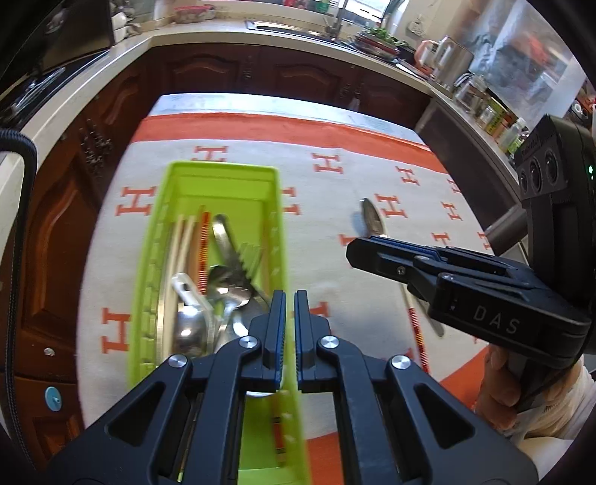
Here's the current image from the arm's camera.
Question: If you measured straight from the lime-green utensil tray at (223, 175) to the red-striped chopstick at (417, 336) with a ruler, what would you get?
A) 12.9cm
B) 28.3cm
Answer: B)

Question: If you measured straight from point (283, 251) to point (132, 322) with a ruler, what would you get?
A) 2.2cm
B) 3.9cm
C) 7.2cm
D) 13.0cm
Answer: D)

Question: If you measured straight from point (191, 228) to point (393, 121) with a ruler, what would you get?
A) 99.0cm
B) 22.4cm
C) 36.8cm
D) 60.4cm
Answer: A)

